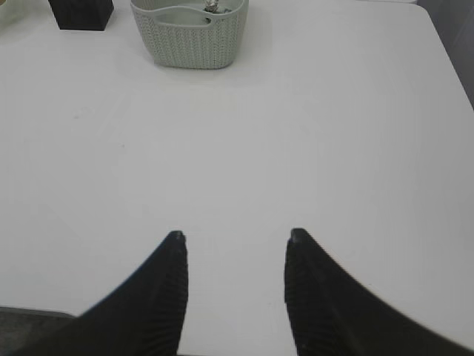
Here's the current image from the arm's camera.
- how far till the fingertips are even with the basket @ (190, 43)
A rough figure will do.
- 16 in
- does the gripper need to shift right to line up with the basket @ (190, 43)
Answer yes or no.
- no
